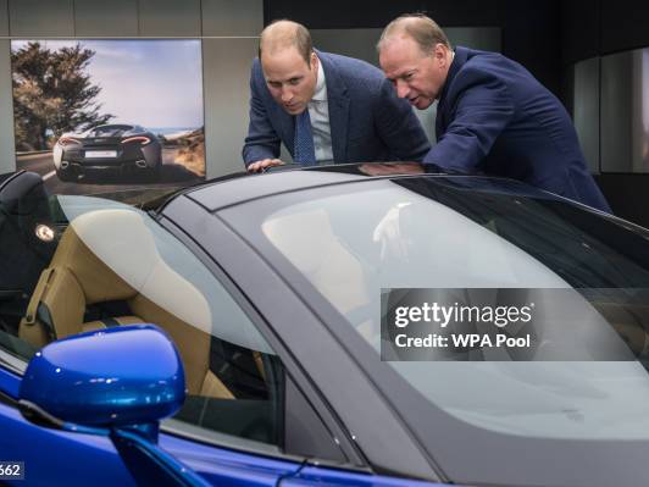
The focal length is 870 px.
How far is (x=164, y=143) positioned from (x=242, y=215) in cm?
1039

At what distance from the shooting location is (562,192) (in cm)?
232

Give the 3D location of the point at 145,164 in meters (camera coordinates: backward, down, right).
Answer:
(-11.46, -1.05, -2.36)

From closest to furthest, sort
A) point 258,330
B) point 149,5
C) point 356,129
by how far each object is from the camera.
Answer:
point 258,330 < point 356,129 < point 149,5

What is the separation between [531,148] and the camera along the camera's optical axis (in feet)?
7.77

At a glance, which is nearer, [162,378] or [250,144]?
[162,378]

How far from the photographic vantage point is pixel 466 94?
236 centimetres

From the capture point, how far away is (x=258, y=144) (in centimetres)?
301

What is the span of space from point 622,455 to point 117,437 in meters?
0.49

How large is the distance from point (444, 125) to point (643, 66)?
7.63 m

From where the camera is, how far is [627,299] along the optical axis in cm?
127

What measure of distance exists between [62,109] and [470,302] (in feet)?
35.3

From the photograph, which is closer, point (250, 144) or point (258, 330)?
point (258, 330)

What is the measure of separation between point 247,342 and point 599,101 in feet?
32.8

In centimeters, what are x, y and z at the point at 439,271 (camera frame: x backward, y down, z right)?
(-121, 4, 16)

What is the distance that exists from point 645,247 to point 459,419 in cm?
68

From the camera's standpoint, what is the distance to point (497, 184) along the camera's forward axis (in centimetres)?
155

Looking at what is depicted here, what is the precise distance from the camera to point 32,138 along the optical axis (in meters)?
11.3

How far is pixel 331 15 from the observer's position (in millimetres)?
11455

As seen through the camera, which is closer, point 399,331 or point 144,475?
point 144,475

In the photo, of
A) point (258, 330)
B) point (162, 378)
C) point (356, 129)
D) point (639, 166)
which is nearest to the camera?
point (162, 378)

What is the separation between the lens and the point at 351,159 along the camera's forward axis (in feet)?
9.48

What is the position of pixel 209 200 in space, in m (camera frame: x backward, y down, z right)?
(-1.26, -0.06, -0.17)
